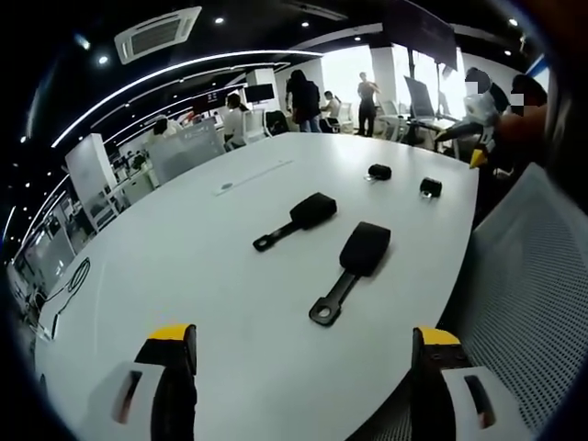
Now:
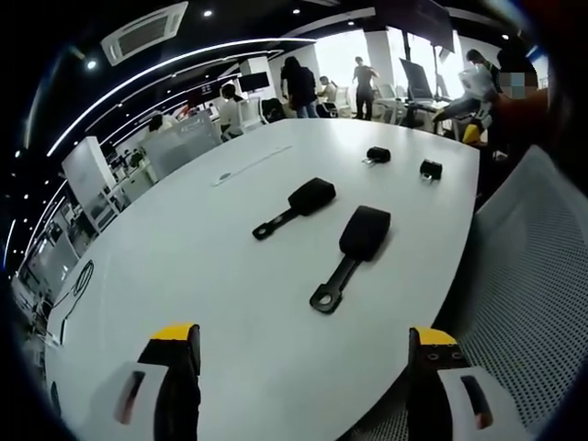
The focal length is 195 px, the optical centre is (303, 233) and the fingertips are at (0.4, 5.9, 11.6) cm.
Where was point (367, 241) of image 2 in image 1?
[367, 257]
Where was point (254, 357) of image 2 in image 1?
[251, 365]
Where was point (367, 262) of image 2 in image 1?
[367, 277]
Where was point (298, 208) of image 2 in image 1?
[299, 221]
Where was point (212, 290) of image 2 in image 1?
[210, 297]
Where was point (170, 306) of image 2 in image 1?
[166, 308]
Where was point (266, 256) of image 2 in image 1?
[266, 268]
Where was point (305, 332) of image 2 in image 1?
[302, 343]
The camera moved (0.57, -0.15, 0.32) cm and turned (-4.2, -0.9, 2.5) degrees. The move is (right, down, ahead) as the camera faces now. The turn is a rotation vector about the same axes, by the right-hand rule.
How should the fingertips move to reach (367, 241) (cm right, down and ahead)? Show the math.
Same point in image 1: (367, 257)
Lens distortion: small
Corrected for the turn = (367, 257) rotated by (4.2, 0.9, -2.5) degrees = (371, 240)
Disparity in x = 371 − 367 = 4 px, too small to triangulate
Depth by eye ≈ 23.0 cm
Right of the camera ≈ 7.9 cm
Down from the camera ≈ 1.0 cm
Offset = (right, down, depth) − fingertips = (7.9, 1.0, 23.0) − (0.4, 5.9, 11.6) = (7.5, -4.9, 11.4) cm
If I closed now, would that point be between the fingertips? no
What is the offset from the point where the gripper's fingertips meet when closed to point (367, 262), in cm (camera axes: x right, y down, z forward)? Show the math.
Same point in image 1: (367, 277)
Lens distortion: small
Corrected for the turn = (367, 277) rotated by (4.2, 0.9, -2.5) degrees = (371, 260)
Disparity in x = 371 − 367 = 4 px, too small to triangulate
Depth by eye ≈ 23.7 cm
Right of the camera ≈ 8.2 cm
Down from the camera ≈ 3.7 cm
Offset = (right, down, depth) − fingertips = (8.2, 3.7, 23.7) − (0.4, 5.9, 11.6) = (7.8, -2.2, 12.1) cm
If I closed now, would that point be between the fingertips? no
